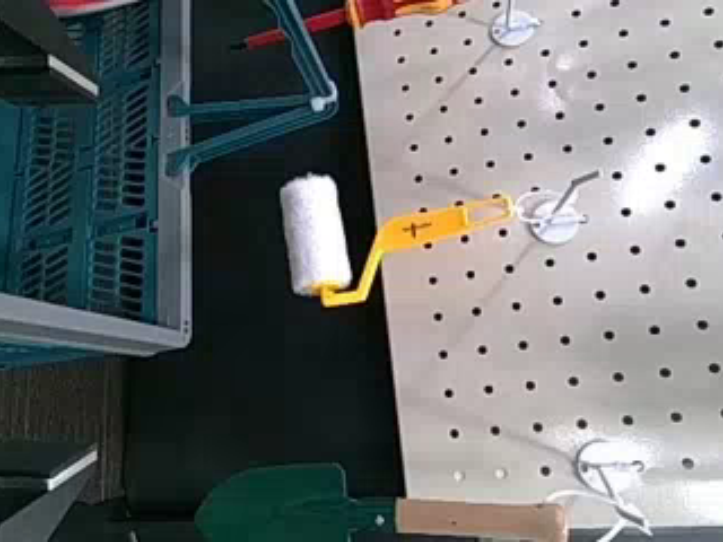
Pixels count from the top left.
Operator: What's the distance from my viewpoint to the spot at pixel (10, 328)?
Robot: The z-distance from the camera to the spot at pixel (10, 328) is 19.2 cm.
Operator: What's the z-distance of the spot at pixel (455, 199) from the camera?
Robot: Seen from the camera, the spot at pixel (455, 199) lies at a depth of 39.8 cm.
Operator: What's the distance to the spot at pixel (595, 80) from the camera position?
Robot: The camera sees the spot at pixel (595, 80) at a depth of 39.3 cm.
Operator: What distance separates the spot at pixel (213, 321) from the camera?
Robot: From the lens, the spot at pixel (213, 321) is about 44.3 cm away.
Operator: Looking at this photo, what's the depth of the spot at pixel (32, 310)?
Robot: The spot at pixel (32, 310) appears at a camera distance of 19.1 cm.
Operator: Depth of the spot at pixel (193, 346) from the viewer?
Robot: Seen from the camera, the spot at pixel (193, 346) lies at a depth of 44.3 cm.
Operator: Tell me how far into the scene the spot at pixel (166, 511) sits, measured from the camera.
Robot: Seen from the camera, the spot at pixel (166, 511) lies at a depth of 41.9 cm.
